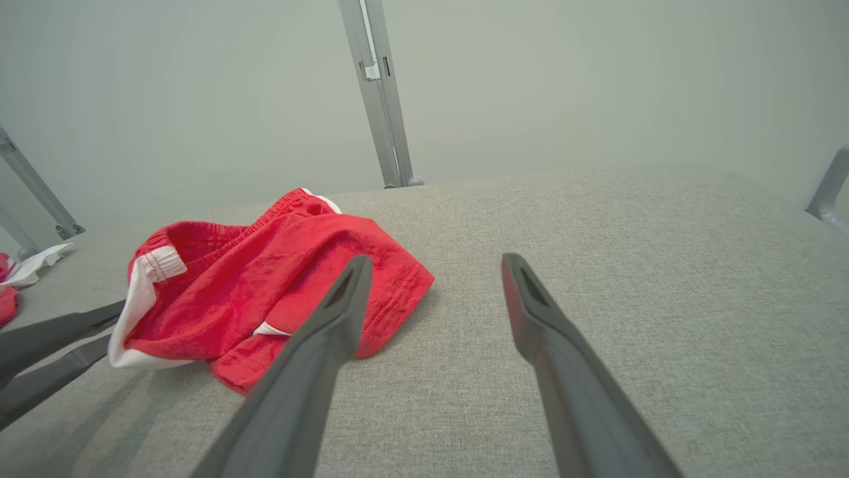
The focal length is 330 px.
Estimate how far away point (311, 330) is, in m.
0.079
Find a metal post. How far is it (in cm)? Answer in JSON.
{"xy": [378, 93], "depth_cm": 60.7}
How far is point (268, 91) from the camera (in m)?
0.621
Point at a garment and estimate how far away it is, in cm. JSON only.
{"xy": [265, 286], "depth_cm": 22.6}
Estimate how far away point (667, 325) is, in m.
0.211
